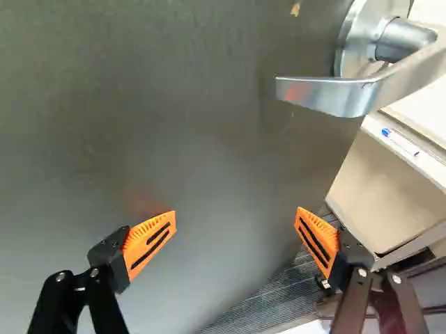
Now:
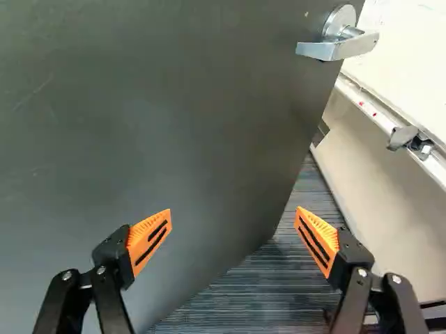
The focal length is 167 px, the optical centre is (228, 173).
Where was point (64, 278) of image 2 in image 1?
on the gripper
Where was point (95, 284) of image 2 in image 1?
on the gripper
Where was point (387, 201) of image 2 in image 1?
[345, 162]
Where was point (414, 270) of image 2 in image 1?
[382, 217]
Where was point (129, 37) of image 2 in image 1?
out of view
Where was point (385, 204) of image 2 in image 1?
[344, 164]
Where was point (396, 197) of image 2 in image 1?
[351, 156]
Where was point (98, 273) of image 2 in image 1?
on the gripper
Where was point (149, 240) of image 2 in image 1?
on the gripper
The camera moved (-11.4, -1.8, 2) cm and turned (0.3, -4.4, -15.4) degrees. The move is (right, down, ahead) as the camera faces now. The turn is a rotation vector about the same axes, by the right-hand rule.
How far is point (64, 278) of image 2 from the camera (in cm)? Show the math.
In image 1: it moves with the camera, so can't triangulate
Estimated depth: about 9.7 cm
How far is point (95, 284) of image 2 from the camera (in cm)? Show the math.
In image 1: it moves with the camera, so can't triangulate
Estimated depth: about 9.5 cm
